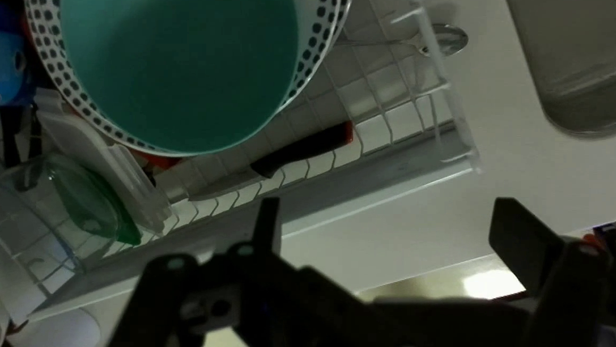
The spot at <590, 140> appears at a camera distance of 16 inches.
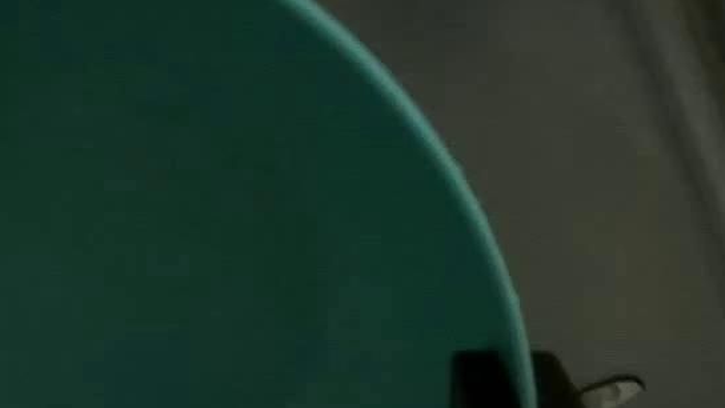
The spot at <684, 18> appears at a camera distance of 18 inches.
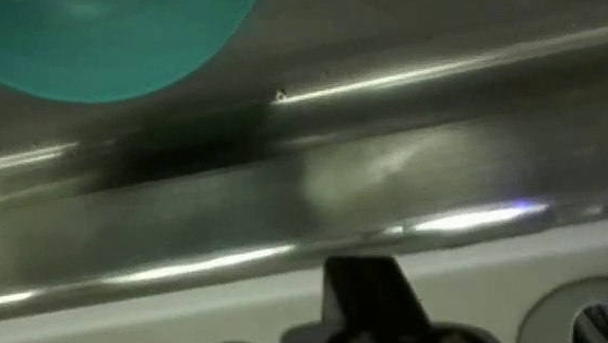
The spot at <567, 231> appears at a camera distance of 13 inches.
